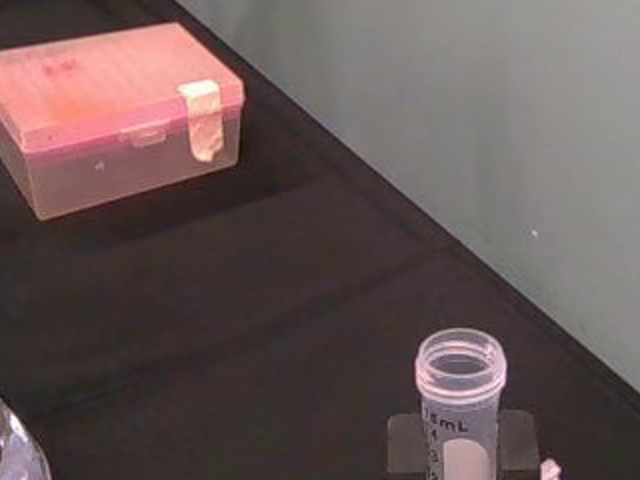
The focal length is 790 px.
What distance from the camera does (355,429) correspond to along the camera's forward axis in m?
0.334

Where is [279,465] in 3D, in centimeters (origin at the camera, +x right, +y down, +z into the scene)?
(-1.5, 8.7, 32.0)

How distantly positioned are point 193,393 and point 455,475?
0.207 meters

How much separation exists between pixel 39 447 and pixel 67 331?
58 mm

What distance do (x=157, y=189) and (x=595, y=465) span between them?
0.861 ft

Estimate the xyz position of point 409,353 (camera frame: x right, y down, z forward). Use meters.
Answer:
(0.042, 0.051, 0.366)

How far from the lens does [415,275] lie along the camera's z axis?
0.405 meters

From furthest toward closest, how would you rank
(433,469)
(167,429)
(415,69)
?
1. (415,69)
2. (167,429)
3. (433,469)

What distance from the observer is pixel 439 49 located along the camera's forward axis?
90.4 cm

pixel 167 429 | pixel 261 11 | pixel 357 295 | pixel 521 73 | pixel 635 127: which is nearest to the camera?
pixel 167 429

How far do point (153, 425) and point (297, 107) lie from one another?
246mm

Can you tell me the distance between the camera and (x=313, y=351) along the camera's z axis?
1.195ft

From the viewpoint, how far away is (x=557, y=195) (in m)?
0.832

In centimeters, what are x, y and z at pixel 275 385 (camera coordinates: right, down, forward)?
(-1.8, 6.1, 34.9)

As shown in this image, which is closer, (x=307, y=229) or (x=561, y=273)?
(x=307, y=229)

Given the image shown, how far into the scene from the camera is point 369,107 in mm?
1063

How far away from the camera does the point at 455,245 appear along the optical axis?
423mm

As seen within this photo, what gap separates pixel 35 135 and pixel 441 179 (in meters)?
0.667

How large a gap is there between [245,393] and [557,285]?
2.023 feet

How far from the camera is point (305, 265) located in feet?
1.330

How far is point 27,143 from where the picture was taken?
1.271ft

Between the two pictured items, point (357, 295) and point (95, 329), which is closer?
point (95, 329)

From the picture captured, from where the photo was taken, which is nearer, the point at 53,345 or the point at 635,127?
the point at 53,345
